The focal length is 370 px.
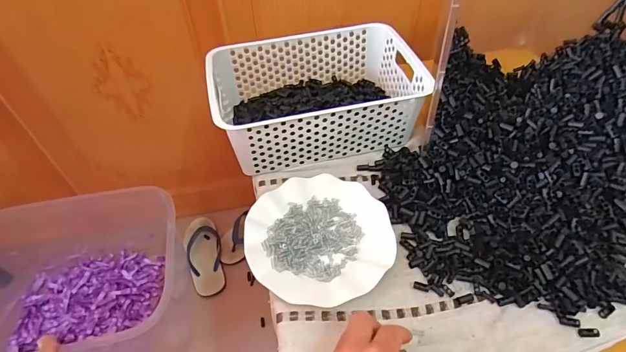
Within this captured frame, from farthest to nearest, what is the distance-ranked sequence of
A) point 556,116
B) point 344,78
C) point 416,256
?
1. point 344,78
2. point 556,116
3. point 416,256

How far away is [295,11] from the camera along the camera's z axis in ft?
2.331

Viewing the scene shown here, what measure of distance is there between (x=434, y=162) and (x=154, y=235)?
32.04 inches

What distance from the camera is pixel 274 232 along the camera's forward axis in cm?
48.3

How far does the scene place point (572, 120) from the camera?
0.504 m

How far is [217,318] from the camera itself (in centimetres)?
94.0

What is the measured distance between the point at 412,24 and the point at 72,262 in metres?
1.017

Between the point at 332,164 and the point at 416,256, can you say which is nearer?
the point at 416,256

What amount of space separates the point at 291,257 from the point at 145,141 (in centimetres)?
58.4

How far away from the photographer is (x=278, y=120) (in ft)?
1.597

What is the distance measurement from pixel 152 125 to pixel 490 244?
0.726 m

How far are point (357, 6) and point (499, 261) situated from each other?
540 mm

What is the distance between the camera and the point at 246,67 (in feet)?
2.038

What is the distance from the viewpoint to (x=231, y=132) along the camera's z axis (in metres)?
0.481

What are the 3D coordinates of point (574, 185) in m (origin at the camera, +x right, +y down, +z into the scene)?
(0.336, 0.012, 0.478)

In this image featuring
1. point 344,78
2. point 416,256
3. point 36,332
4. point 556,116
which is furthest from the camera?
point 36,332

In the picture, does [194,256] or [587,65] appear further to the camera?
[194,256]

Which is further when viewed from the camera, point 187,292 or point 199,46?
point 187,292

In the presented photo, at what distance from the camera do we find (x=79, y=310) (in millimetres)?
874

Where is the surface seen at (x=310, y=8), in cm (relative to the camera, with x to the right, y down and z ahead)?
(-0.4, -32.2, 71.4)

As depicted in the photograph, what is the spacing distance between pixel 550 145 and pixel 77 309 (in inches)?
39.90

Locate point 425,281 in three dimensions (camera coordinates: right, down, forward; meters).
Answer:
(0.135, 0.127, 0.448)

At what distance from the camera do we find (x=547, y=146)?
504 mm
